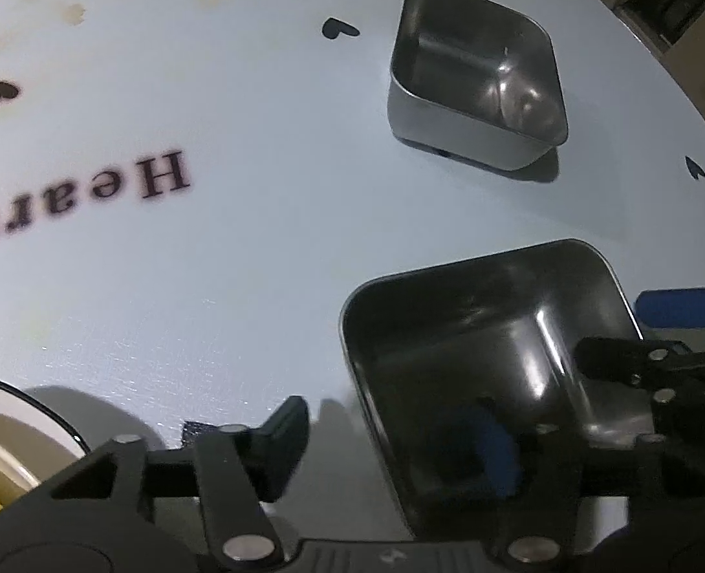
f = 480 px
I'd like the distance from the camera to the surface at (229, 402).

Looks like 192 millimeters.

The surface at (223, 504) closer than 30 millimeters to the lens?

no

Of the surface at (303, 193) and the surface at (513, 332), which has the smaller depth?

That's the surface at (513, 332).

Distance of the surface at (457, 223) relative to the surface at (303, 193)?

Estimated: 83 millimeters.

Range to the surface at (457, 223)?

It's roughly 254 millimeters from the lens.

